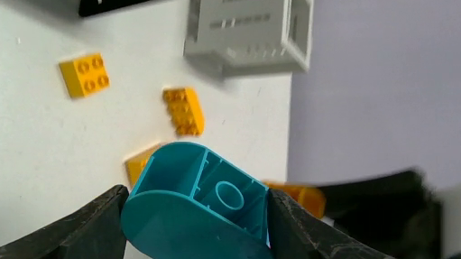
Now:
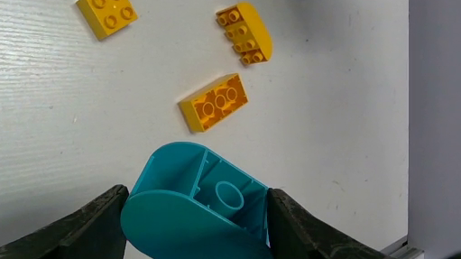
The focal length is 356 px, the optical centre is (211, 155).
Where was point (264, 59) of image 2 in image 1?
[198, 133]
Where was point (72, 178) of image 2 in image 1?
[25, 223]
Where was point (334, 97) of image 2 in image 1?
hidden
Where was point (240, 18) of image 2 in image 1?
[184, 98]
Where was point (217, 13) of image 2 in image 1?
[165, 91]
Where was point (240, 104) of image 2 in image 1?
hidden
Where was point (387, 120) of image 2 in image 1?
hidden
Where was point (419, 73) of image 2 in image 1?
[294, 158]
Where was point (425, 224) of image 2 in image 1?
out of view
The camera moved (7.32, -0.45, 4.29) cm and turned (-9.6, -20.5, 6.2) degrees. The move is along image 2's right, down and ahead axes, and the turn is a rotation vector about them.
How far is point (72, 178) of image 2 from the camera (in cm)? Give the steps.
Same point in image 1: (25, 223)
Lens distortion: small
Without the rotation = (25, 223) rotated by (9.6, 20.5, -6.2) degrees = (173, 169)
Disparity in x = 173 - 72 = 101 px
Pixels from centre = 173 - 211 = -38 px
Depth = (focal length * move right - pixels from centre * move ahead) / disparity = (356 * 7.32 - (-38) * 4.29) / 101 = (2605.92 - (-163.02)) / 101 = 2768.94 / 101 = 27.4 cm
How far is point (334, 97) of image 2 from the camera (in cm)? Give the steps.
Same point in image 1: hidden, so can't triangulate
Depth ≈ 48.6 cm
